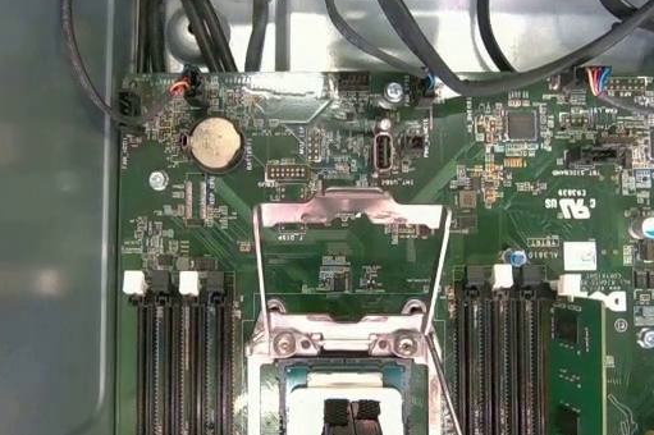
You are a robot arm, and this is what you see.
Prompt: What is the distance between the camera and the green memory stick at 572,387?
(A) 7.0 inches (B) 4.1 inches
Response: A

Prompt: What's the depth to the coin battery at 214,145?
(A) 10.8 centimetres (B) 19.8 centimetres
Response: B

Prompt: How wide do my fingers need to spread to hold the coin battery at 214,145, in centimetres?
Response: 2.3 centimetres

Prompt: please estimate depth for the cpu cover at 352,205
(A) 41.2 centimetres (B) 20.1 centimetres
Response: B

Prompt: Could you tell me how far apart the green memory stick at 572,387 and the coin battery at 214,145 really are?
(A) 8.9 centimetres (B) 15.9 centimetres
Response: B

